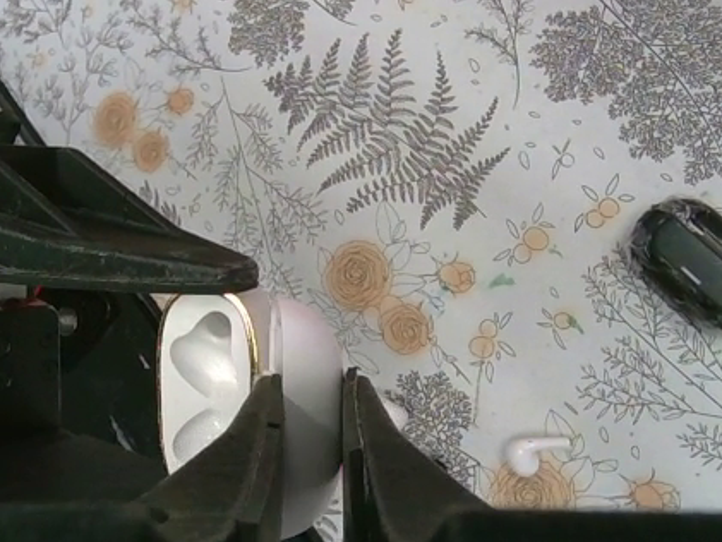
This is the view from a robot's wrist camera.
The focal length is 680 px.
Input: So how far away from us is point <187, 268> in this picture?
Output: I'd estimate 5.4 inches.
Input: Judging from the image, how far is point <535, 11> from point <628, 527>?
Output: About 14.3 inches.
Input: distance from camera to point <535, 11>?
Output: Looks like 14.1 inches.
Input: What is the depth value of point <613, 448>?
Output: About 12.6 inches.
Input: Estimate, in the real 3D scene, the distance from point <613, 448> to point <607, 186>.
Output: About 5.0 inches, straight-line.
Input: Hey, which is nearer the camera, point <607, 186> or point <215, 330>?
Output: It looks like point <215, 330> is nearer.
